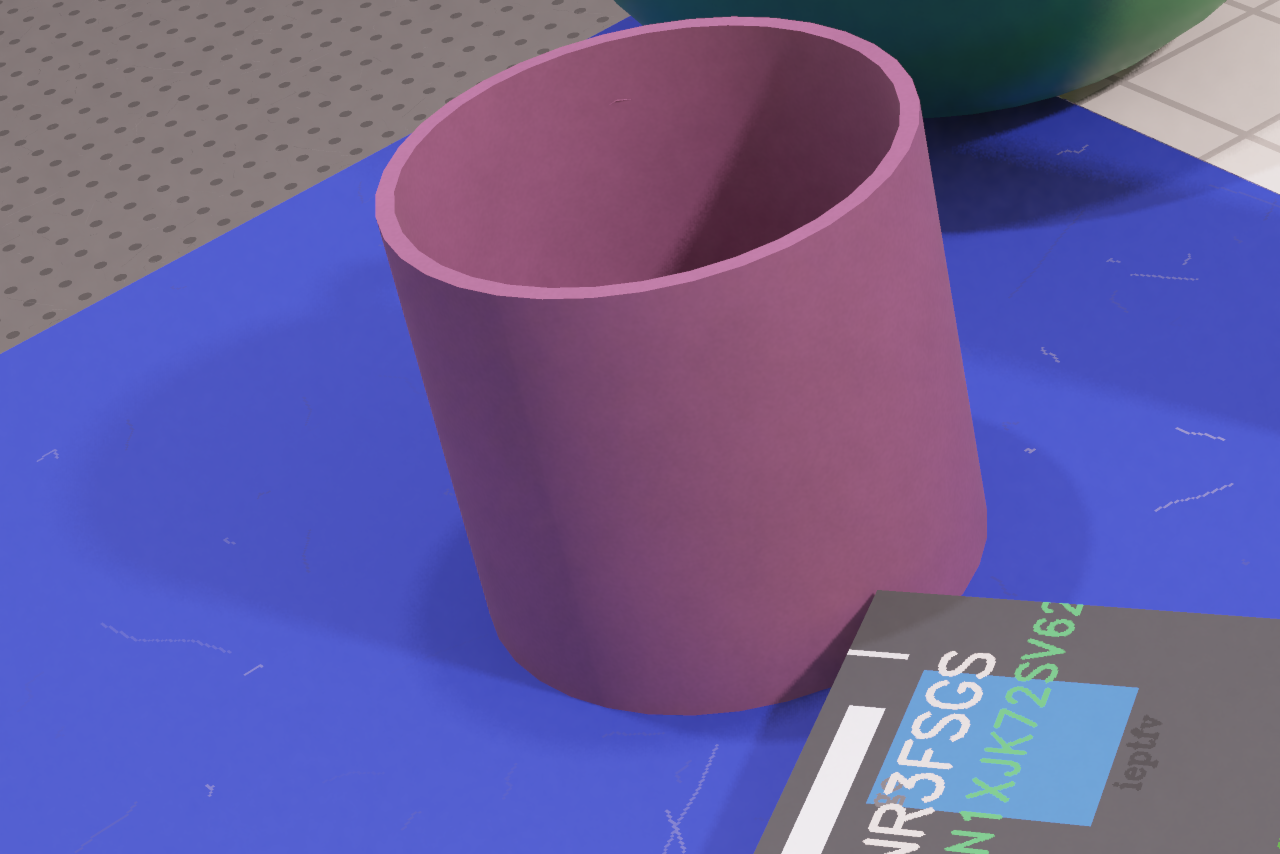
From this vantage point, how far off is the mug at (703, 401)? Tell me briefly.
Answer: The mug at (703, 401) sits about 16.9 inches away.
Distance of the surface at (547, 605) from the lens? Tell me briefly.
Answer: I'd estimate 18.2 inches.
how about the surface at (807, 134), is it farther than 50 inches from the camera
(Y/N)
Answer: N.
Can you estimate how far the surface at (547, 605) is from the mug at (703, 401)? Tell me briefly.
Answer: approx 2.0 inches
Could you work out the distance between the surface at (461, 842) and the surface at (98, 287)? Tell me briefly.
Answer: 73.0 inches
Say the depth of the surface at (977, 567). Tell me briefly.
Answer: 18.9 inches.
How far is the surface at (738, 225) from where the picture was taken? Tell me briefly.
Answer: 19.9 inches or so.
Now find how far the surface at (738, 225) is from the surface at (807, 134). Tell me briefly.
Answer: Estimated: 1.0 inches.
